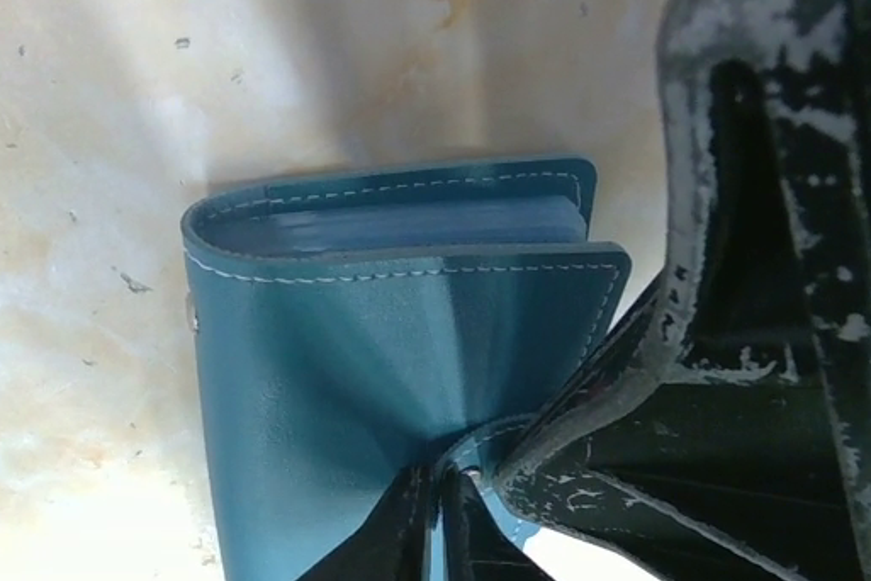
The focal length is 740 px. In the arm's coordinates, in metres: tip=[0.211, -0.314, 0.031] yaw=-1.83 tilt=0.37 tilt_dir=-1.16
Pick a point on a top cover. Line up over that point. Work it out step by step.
Top cover: at (379, 366)
Where the gripper would land: (405, 432)
Gap right in the picture ≈ -0.010 m
Gap up in the picture ≈ 0.033 m
Picture right, in the arm's axes = (cos(yaw), sin(yaw)) = (cos(-1.83), sin(-1.83)) = (-0.256, -0.967)
Picture up, in the arm's axes = (-sin(yaw), cos(yaw)) = (0.967, -0.256)
Move = gap right × picture right + gap up × picture up = -0.010 × (-0.256, -0.967) + 0.033 × (0.967, -0.256) = (0.034, 0.001) m
New position = tip + move = (0.211, -0.314) + (0.034, 0.001) = (0.245, -0.313) m
Distance to move = √(0.034² + 0.001²) = 0.034 m
Lined up already (within 0.02 m)? 0.034 ≥ 0.02, so no
